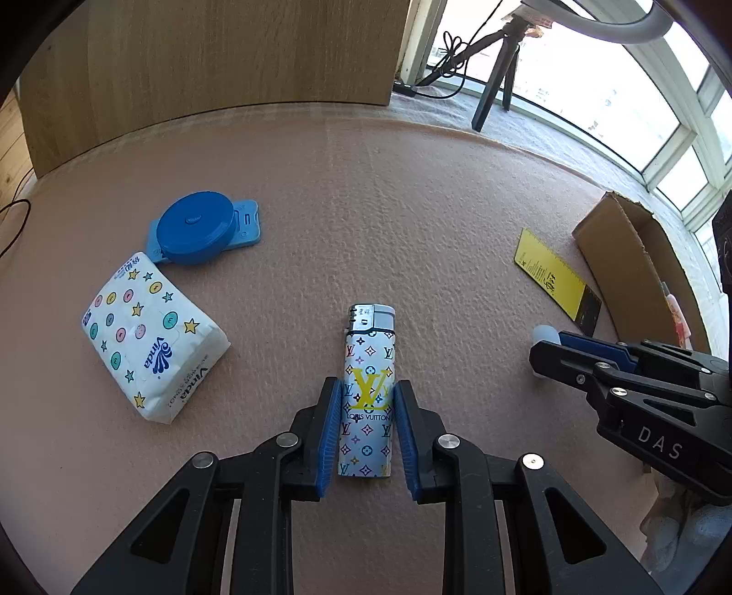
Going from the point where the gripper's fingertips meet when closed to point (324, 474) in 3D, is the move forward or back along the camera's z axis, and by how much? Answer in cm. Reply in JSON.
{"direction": "back", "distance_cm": 5.8}

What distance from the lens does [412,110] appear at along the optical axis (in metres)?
0.269

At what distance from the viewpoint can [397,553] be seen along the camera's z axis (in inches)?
3.78

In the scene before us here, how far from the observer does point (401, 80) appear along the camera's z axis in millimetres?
317

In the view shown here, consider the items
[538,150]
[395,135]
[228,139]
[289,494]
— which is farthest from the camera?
[538,150]

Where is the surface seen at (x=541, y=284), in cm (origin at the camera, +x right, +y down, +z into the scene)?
(12.8, -2.1, 17.8)

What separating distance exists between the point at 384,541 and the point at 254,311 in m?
0.131

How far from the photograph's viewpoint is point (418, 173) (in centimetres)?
20.6

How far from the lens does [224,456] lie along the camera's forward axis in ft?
0.342

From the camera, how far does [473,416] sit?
0.431 ft

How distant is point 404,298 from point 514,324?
2.91 inches

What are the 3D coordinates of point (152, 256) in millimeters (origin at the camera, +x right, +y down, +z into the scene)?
(-129, -33, 130)

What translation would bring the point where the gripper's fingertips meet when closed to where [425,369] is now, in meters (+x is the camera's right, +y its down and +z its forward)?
(0.030, -0.006, 0.008)

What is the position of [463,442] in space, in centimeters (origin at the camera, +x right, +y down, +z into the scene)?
(2.9, 4.0, 7.7)

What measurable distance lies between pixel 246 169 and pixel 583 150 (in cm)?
64.8

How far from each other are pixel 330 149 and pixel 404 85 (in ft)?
0.696

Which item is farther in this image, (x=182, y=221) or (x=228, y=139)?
(x=228, y=139)

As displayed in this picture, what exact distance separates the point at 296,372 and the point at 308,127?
0.724ft

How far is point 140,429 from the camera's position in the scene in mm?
98

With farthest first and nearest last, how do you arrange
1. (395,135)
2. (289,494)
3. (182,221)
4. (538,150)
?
(538,150)
(395,135)
(182,221)
(289,494)

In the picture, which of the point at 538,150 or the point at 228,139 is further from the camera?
the point at 538,150

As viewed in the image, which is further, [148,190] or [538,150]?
[538,150]

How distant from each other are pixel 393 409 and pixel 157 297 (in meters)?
0.118

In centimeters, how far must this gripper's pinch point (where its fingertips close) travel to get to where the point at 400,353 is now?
2.4

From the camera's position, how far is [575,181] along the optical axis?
0.286 metres

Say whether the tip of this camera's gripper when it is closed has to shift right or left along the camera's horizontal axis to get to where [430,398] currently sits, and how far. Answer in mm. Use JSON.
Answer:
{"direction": "right", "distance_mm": 31}

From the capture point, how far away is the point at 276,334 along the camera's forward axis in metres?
0.133
